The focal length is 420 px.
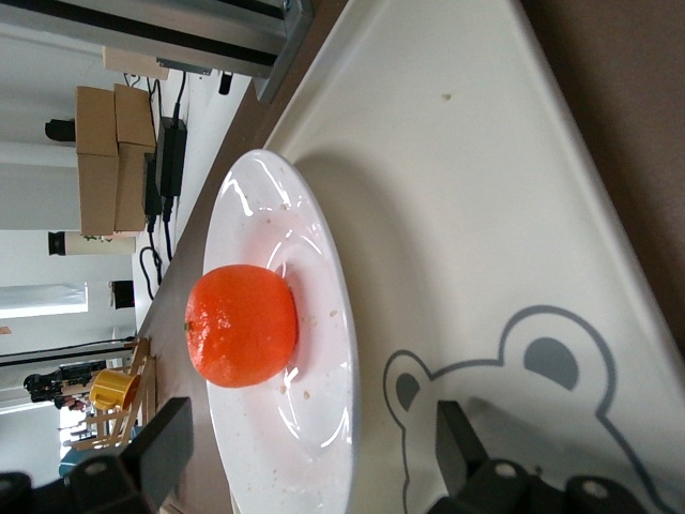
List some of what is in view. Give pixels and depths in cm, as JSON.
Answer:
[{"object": "orange", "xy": [243, 324], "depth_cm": 22.8}]

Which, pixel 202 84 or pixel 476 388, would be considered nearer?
pixel 476 388

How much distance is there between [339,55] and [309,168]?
0.064 meters

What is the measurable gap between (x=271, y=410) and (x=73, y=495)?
190mm

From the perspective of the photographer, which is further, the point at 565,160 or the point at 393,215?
the point at 393,215

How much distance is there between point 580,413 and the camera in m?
0.114

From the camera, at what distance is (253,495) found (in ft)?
0.855

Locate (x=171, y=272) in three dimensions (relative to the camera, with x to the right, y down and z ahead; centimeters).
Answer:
(-27.7, 2.2, 66.1)

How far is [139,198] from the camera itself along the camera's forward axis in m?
0.888

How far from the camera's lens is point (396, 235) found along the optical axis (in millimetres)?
180

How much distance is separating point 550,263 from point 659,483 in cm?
5.9

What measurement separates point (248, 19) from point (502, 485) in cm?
26.6

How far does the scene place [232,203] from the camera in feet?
0.915

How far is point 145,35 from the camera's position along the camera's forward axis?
236 mm

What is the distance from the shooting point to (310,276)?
0.236 meters

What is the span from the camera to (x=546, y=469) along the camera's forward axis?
123mm

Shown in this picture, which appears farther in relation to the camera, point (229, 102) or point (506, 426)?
point (229, 102)

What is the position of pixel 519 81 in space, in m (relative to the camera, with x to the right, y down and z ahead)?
(0.055, -0.056, 0.129)
